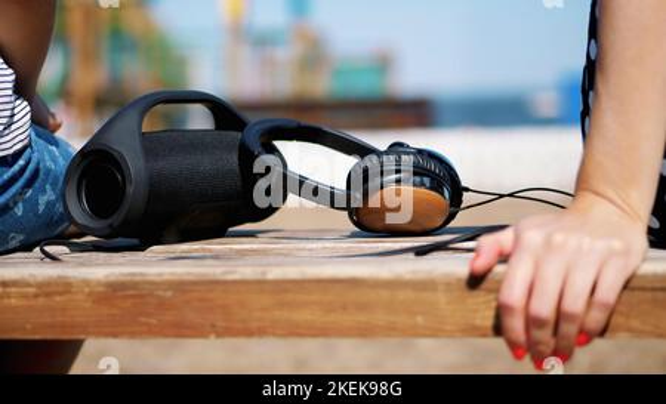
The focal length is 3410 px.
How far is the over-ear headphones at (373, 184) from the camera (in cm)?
257.9
